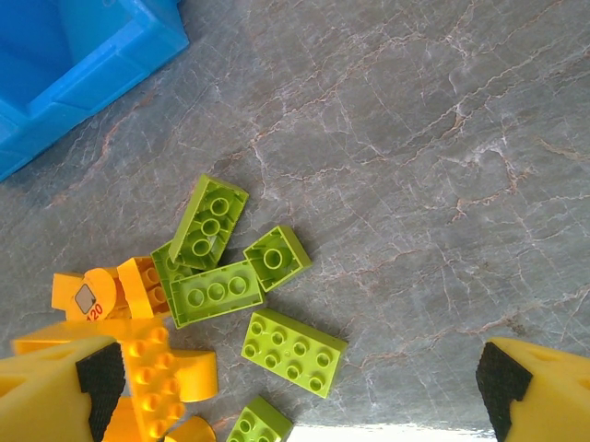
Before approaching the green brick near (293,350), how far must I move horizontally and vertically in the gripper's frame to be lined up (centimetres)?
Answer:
left 0.4 centimetres and down 9.9 centimetres
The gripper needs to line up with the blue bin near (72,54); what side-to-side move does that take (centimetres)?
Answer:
left 21.9 centimetres
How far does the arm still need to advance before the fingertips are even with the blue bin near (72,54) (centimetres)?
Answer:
31.0 centimetres
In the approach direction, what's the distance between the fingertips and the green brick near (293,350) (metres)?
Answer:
0.096 metres
